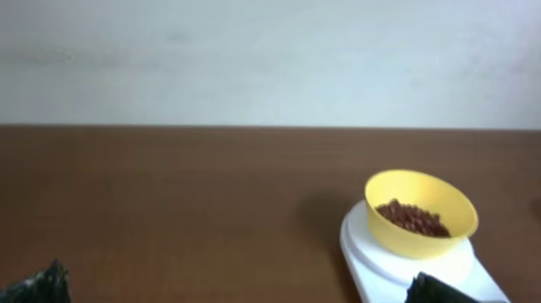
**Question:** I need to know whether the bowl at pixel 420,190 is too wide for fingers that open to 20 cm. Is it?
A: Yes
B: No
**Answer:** B

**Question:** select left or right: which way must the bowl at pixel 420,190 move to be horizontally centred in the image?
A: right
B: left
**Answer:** B

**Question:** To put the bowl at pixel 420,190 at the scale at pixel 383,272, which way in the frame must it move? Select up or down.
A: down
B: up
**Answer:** A

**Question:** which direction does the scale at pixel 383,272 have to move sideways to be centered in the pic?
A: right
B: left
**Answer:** B

